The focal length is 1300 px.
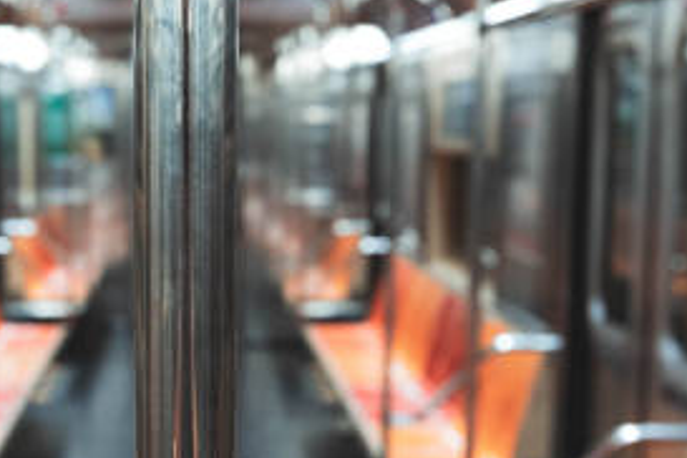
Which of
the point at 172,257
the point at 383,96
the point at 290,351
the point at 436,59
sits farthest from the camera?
the point at 290,351

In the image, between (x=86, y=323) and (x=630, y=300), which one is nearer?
(x=630, y=300)

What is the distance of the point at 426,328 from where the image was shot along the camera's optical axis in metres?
6.34

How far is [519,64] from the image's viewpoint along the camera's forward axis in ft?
16.7

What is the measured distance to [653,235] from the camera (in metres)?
3.92

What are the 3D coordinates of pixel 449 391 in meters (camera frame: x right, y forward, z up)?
(0.44, 5.48, -0.68)

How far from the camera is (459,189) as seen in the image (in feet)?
23.1

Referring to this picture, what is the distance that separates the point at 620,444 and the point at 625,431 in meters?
0.04

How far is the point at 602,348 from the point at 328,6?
190 inches

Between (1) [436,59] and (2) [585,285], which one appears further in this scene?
(1) [436,59]

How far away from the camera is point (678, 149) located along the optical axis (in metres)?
3.74

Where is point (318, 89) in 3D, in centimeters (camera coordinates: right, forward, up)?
(-19, 935, 98)

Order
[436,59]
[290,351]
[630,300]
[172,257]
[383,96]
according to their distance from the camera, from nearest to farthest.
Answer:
[172,257] → [630,300] → [436,59] → [383,96] → [290,351]

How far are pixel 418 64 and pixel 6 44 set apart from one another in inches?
90.0

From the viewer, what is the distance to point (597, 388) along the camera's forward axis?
14.4 ft

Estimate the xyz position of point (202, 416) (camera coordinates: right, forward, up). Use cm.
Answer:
(-10, 89, -13)

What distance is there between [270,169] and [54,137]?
2403mm

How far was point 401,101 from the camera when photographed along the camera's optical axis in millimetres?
7517

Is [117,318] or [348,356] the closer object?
[348,356]

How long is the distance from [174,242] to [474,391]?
314 cm

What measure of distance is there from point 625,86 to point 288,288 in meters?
5.56

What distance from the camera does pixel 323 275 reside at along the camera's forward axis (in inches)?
358

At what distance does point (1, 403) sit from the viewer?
566 cm
